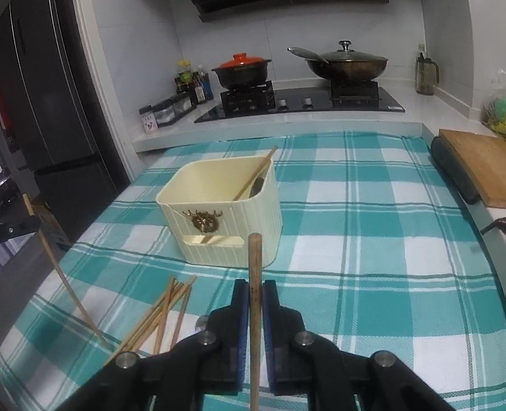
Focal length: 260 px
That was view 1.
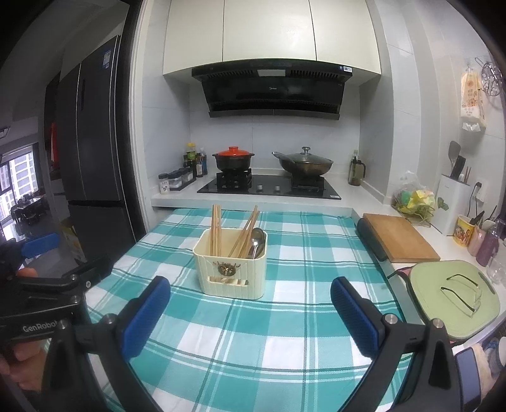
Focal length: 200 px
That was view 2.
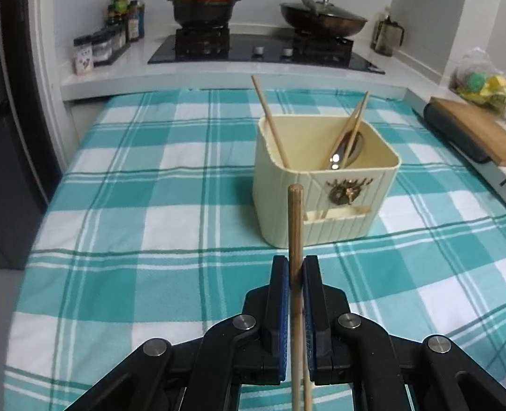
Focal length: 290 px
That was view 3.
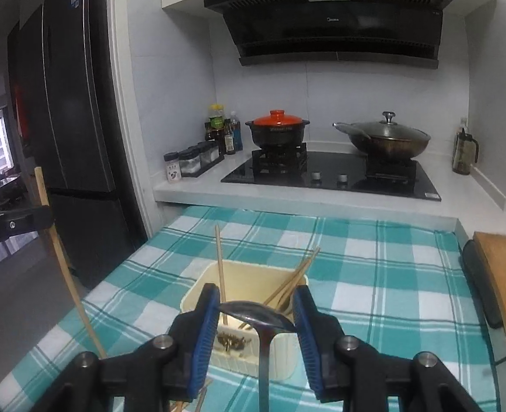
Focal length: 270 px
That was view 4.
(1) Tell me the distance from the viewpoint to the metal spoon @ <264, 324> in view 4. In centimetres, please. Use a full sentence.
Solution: The depth of the metal spoon @ <264, 324> in view 4 is 11.1 cm.
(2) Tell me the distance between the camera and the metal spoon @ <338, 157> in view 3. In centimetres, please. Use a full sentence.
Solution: The estimated depth of the metal spoon @ <338, 157> in view 3 from the camera is 39.9 cm.
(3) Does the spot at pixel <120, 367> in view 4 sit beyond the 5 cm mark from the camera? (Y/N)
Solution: Y
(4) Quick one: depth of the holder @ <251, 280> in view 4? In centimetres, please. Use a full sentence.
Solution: The depth of the holder @ <251, 280> in view 4 is 41.7 cm.
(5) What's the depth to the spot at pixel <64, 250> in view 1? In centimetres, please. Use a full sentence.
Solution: From where the picture was taken, the spot at pixel <64, 250> in view 1 is about 180.6 cm away.
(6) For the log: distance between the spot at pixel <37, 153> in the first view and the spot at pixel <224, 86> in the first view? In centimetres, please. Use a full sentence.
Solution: As the crow flies, the spot at pixel <37, 153> in the first view to the spot at pixel <224, 86> in the first view is 115.4 cm.
